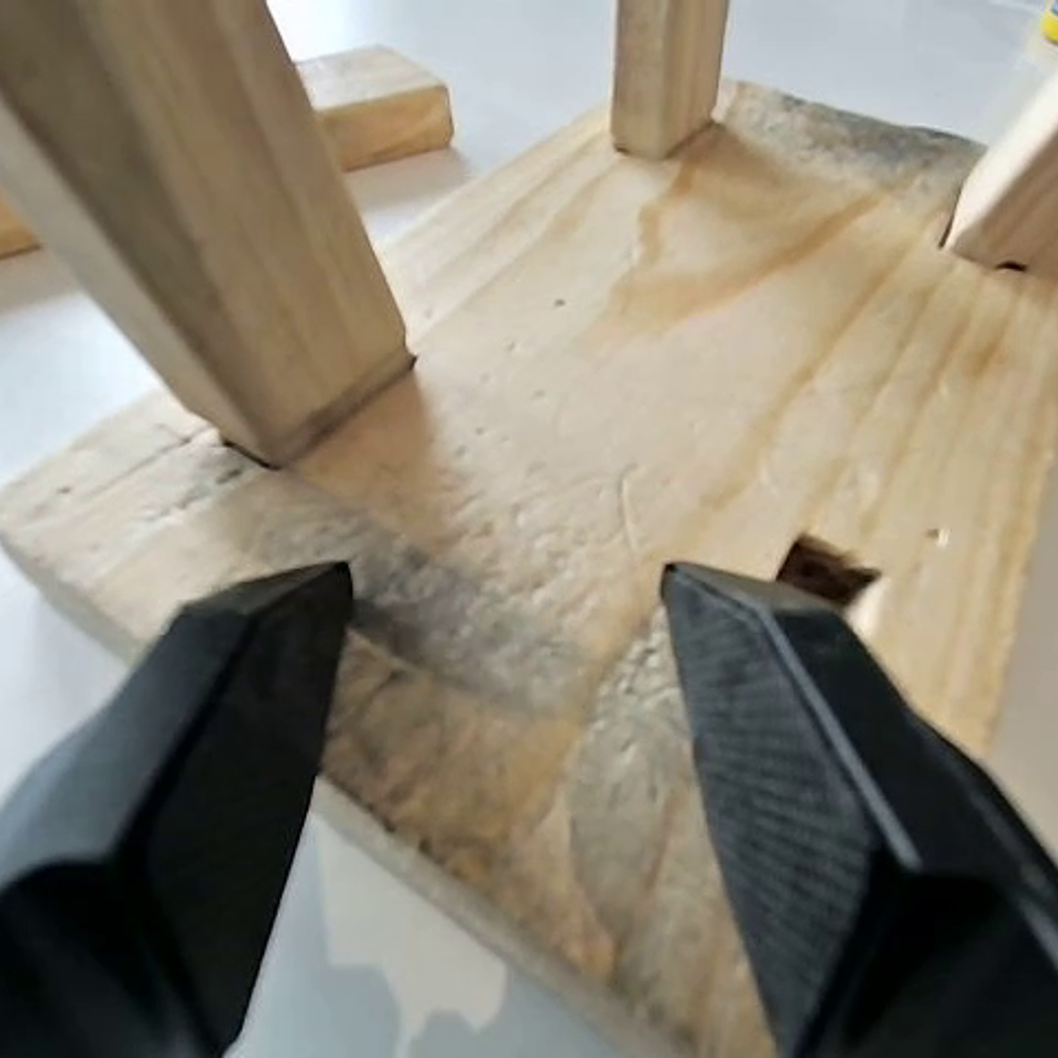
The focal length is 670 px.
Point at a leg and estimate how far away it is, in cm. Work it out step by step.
Location: (258, 236)
Edges: (52, 248), (290, 62)
Size in pixels = √((290 − 52)² + (248 − 62)²) = 302 px
Actual size ≈ 4.2 cm
Depth = focal length × actual size ÷ size in pixels = 670 × 4.2 ÷ 302 = 9.3 cm
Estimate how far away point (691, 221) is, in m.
0.173
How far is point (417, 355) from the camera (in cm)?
13.7
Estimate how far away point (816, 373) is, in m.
0.140
